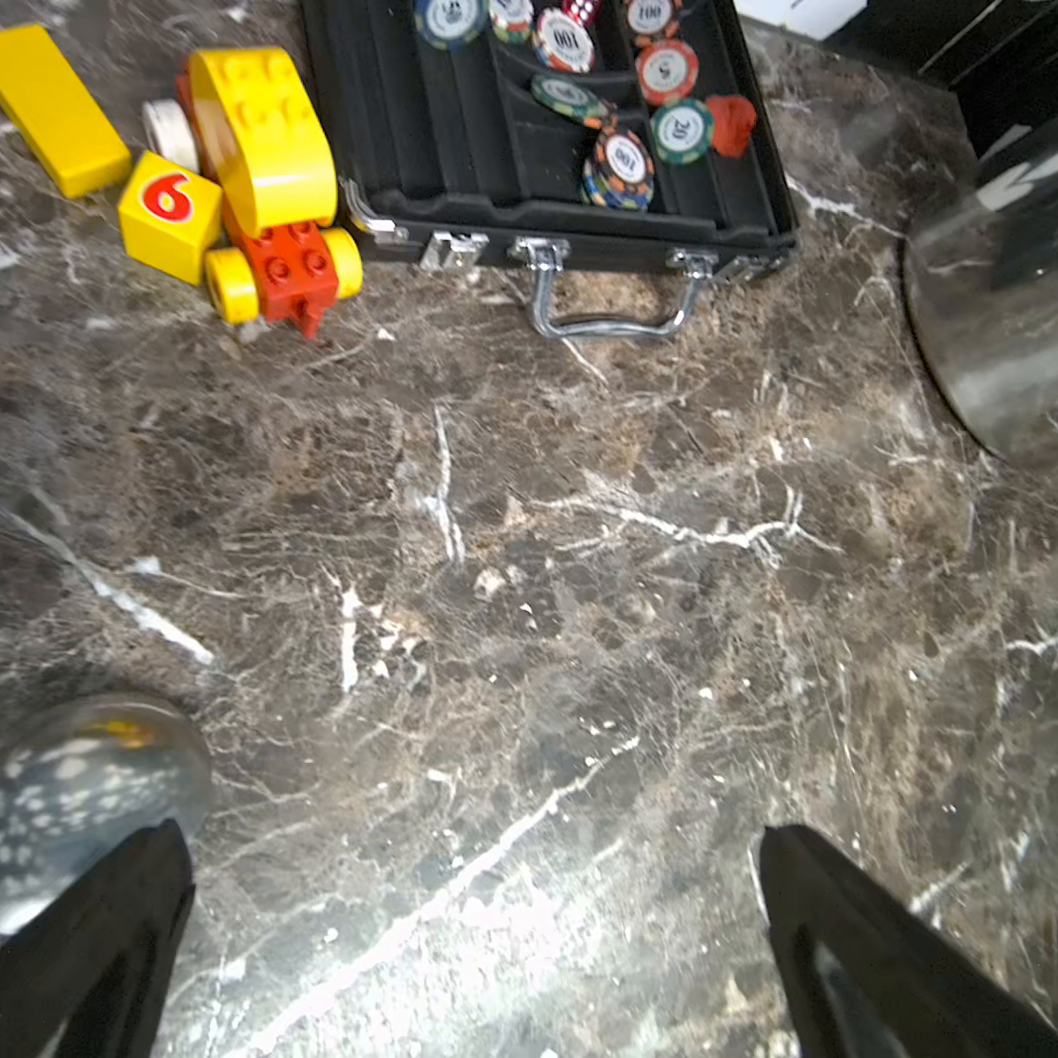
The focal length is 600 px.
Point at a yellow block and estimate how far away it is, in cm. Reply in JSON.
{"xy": [41, 94], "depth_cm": 23.2}
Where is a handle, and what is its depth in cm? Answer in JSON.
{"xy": [541, 252], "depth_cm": 29.4}
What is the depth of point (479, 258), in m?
0.295
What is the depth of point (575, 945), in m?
0.263
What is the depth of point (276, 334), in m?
0.266
